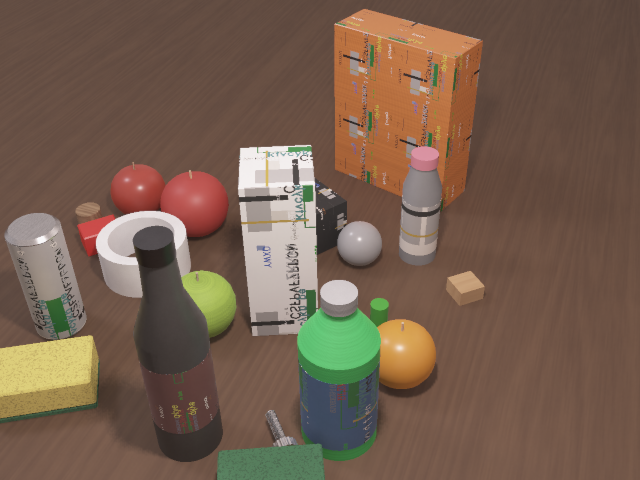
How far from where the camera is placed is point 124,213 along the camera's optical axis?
3.143ft

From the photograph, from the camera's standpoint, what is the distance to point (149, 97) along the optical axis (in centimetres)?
124.3

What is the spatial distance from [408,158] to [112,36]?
0.76 meters

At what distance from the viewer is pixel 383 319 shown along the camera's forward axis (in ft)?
2.54

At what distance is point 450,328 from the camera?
0.81 metres

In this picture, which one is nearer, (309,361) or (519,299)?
(309,361)

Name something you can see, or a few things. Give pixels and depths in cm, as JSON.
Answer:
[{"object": "can", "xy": [46, 275], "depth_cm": 74.3}, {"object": "bottle", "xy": [174, 353], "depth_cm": 59.2}]

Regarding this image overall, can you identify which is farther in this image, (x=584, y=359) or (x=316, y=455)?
(x=584, y=359)

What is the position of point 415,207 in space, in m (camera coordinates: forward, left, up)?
(0.840, -0.107, 0.036)

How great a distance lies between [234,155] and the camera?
1093mm

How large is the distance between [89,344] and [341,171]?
1.473ft

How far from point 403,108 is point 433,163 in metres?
0.14

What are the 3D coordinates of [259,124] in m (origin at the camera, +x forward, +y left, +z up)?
(1.165, 0.094, 0.179)

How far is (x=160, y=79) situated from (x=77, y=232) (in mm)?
437

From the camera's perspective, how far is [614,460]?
2.199 ft

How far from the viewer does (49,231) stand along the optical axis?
0.73 metres

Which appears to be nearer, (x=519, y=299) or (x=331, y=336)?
(x=331, y=336)

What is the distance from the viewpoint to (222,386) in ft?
2.45
